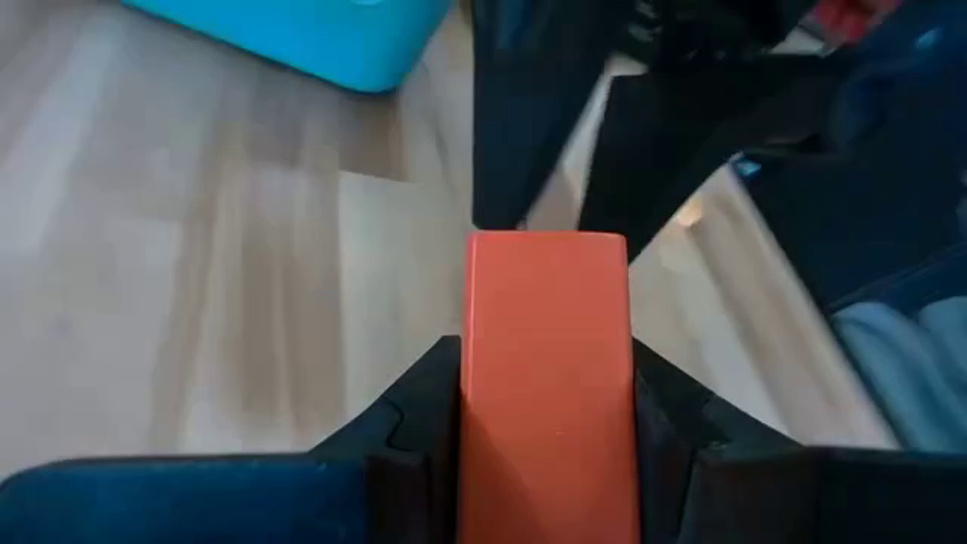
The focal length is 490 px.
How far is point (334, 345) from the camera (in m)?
0.166
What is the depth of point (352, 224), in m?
0.197
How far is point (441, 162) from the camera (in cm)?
24.2
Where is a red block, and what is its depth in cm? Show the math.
Position in the image: (546, 377)
Edge pixels: (461, 386), (635, 386)
Span in the image = 635 - 461 = 174 px
Real span ≈ 3.0 cm
Depth = focal length · real span / span in the image = 490 · 3.0 / 174 = 8.4 cm
